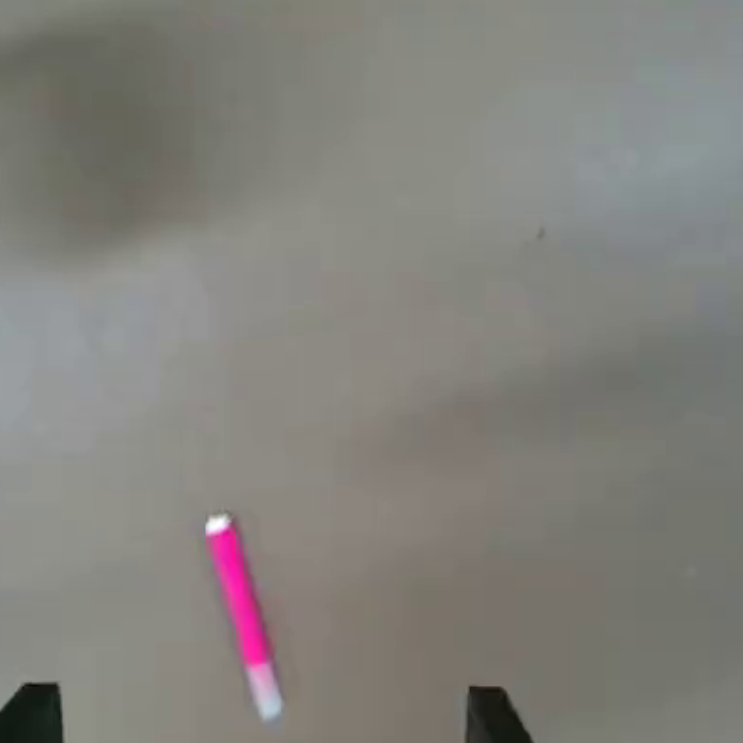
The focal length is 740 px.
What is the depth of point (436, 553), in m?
0.45
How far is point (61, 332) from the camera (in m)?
0.42
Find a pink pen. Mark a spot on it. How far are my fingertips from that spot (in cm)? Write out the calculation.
Where the fingertips would meet: at (268, 700), depth ≈ 15.6 cm
Pink pen: at (244, 613), depth ≈ 44.8 cm
Forward = object depth - fingertip depth = 44.8 - 15.6 = 29.2 cm
Right of the fingertips ≈ -3.0 cm
Down from the fingertips ≈ 4.1 cm
Distance = √(forward² + right² + down²) = √(29.2² + (-3.0)² + 4.1²) = 29.6 cm
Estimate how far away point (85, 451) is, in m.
0.44
